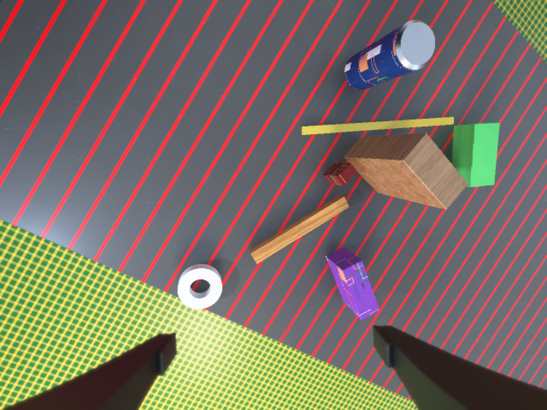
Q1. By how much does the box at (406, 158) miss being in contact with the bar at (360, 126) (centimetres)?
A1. 1.1 cm

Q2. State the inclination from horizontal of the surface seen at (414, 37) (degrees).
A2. 0 deg

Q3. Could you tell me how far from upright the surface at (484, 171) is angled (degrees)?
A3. 90 deg

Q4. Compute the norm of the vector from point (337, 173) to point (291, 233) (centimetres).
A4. 11.7 cm

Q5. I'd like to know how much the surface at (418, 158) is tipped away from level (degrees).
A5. 0 deg

